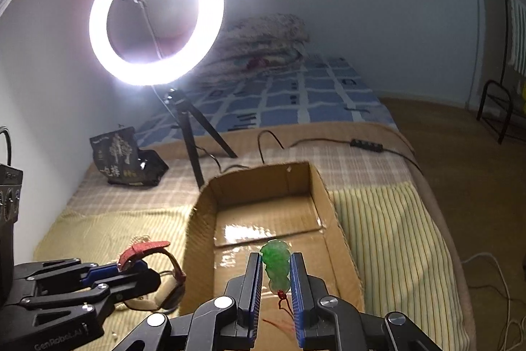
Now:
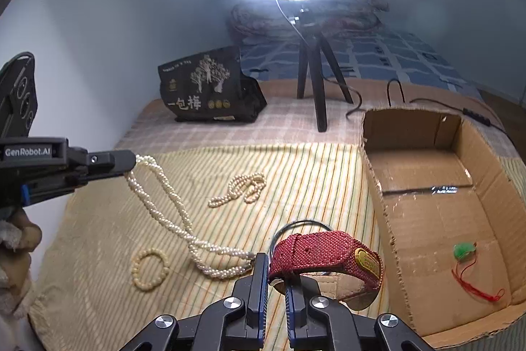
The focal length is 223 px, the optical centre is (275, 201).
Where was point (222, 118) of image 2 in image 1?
[134, 184]
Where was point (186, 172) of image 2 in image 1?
[107, 232]
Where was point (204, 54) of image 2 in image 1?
[115, 132]
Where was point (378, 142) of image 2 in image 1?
[229, 200]
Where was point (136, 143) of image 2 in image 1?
[81, 202]
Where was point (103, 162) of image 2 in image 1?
moved
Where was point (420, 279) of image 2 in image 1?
hidden
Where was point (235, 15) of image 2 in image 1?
hidden
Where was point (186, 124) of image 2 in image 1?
[114, 187]
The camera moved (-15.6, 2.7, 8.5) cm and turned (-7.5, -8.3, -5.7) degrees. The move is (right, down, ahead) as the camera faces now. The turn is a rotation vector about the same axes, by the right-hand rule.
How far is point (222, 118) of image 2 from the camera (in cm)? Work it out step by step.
In image 1: (134, 184)
Lens distortion: too large to triangulate
Depth by eye ≈ 39.8 cm
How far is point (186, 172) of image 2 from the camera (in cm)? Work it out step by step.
In image 1: (107, 232)
Lens distortion: too large to triangulate
Depth by eye ≈ 33.1 cm
